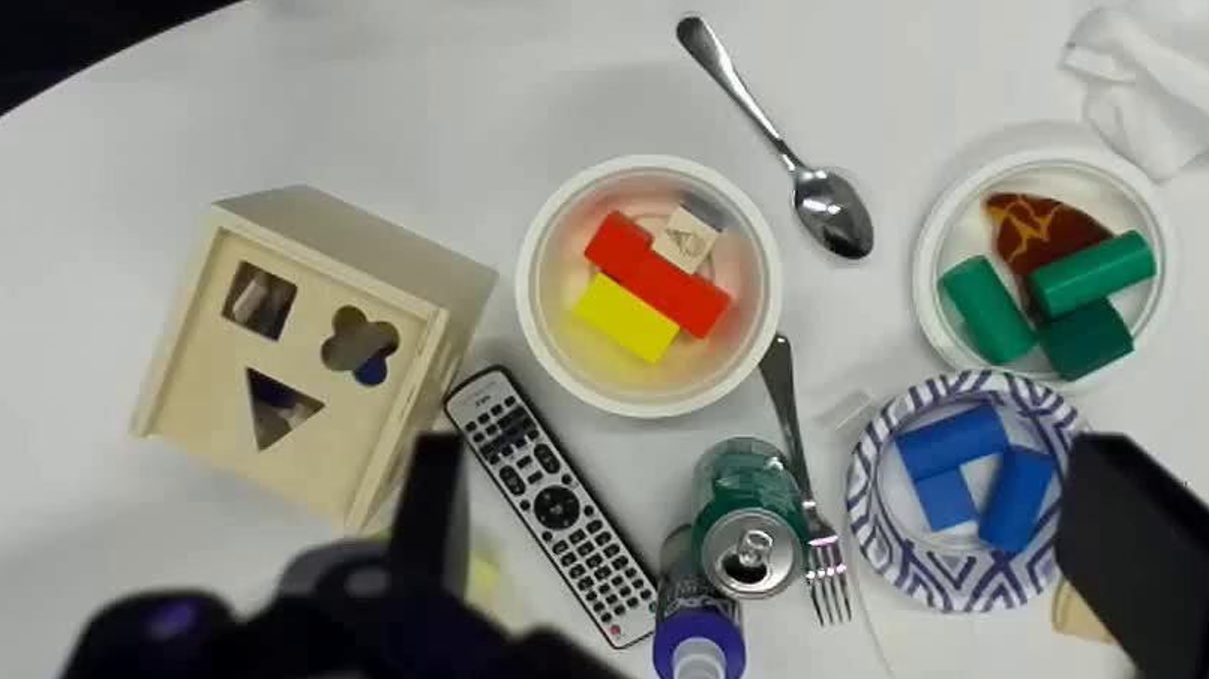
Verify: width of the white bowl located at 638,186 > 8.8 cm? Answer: Yes
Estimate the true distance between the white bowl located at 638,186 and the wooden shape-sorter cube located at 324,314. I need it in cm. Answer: 20.3 cm
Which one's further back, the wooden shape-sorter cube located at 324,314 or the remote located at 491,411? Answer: The remote
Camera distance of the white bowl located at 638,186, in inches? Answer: 26.1 in
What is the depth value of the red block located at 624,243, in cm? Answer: 66.2 cm
